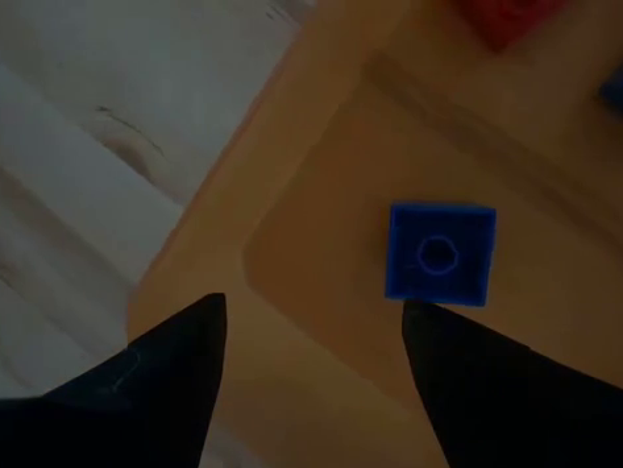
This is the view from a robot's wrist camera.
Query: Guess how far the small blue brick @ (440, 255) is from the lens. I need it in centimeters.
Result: 14cm
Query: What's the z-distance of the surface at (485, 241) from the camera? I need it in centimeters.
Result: 14cm
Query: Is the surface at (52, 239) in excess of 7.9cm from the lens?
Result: yes
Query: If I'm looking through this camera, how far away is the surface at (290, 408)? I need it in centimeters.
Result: 19cm
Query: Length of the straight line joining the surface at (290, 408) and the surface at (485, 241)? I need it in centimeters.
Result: 11cm
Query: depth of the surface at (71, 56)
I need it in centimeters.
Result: 17cm
